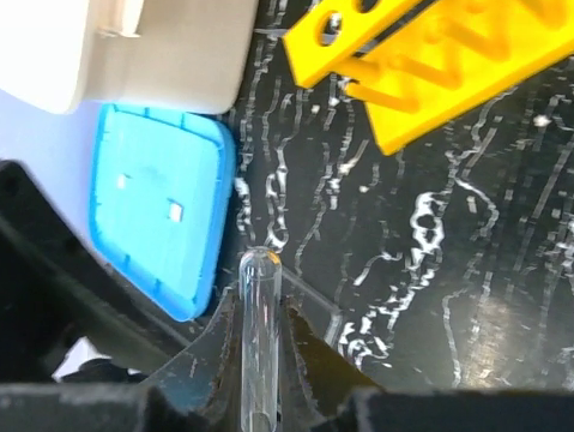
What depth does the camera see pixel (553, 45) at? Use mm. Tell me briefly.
The range from the camera to pixel (553, 45) is 279 millimetres.
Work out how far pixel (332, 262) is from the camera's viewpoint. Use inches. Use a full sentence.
From where the picture was taken, pixel (332, 262) is about 16.1 inches away.
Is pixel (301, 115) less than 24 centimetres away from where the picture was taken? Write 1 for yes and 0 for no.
0
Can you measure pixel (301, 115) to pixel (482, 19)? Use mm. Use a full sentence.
A string stretched from pixel (301, 115) to pixel (482, 19) would measure 174 millimetres.
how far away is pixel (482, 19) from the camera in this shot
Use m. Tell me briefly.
The depth of pixel (482, 19) is 0.307 metres.
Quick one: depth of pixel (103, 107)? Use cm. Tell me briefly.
The depth of pixel (103, 107) is 70.7 centimetres.
